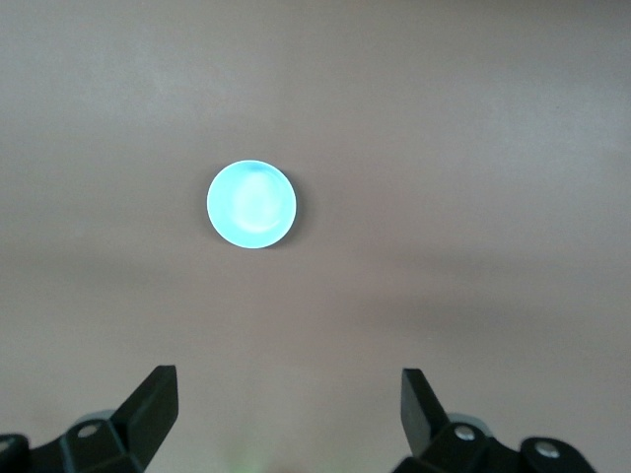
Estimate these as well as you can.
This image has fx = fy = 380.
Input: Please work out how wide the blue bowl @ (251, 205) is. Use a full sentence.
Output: Measured across, the blue bowl @ (251, 205) comes to 12.4 cm.
